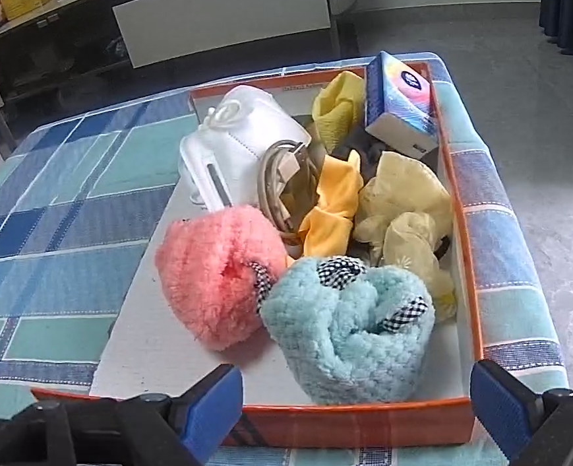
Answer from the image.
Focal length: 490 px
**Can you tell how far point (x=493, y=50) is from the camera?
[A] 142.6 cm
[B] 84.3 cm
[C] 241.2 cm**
A

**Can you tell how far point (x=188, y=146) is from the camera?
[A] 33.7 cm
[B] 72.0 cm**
A

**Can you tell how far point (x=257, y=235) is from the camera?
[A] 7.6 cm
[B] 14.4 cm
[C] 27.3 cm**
C

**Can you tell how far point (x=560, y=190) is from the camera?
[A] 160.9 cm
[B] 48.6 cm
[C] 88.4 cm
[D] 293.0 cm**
C

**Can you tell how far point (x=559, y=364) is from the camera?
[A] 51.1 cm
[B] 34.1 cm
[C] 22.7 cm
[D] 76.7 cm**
C

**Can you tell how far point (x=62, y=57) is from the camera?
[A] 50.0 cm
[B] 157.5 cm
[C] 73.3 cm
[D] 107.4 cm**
B

